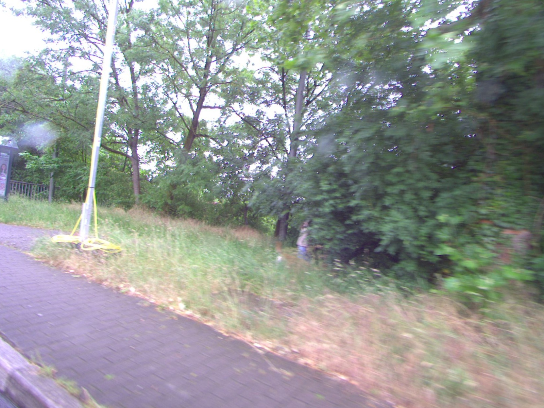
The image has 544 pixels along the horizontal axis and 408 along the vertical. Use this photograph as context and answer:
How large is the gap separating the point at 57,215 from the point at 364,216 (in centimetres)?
1075

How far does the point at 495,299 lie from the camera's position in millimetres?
3109

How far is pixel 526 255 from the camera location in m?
3.66

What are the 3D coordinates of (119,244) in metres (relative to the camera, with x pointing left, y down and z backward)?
(2.60, 0.67, -5.87)

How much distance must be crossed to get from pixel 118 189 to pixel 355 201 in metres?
13.5

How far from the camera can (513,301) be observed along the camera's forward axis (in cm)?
333

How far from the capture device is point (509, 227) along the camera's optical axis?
3681 mm

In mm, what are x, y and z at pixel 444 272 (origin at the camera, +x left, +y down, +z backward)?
(-2184, 827, -4119)

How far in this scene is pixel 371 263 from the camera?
5.85 meters

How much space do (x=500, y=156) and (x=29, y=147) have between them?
22791mm

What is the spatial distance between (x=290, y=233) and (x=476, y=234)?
38.0 ft

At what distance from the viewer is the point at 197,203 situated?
1648 centimetres

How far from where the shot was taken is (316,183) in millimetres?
5460

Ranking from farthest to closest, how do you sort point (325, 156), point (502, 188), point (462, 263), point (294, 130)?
point (325, 156)
point (294, 130)
point (502, 188)
point (462, 263)

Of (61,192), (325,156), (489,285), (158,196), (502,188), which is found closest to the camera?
(489,285)

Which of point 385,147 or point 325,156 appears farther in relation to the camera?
point 325,156

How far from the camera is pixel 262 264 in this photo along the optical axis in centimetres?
668

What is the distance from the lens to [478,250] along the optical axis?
366cm

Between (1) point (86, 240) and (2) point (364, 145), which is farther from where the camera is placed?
(1) point (86, 240)

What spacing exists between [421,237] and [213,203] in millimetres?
10892

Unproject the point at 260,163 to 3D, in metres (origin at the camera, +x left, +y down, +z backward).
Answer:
(0.46, -1.69, -14.61)

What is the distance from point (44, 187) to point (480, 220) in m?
23.7

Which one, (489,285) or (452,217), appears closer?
(489,285)
